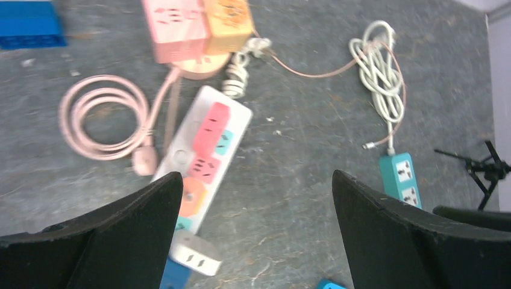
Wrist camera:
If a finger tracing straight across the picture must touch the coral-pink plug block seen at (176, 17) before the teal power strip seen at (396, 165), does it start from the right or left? left
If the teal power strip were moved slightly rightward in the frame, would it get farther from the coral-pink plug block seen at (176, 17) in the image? yes
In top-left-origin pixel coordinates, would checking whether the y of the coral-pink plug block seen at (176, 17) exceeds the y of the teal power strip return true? no
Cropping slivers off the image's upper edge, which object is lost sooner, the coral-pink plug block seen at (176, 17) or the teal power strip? the coral-pink plug block
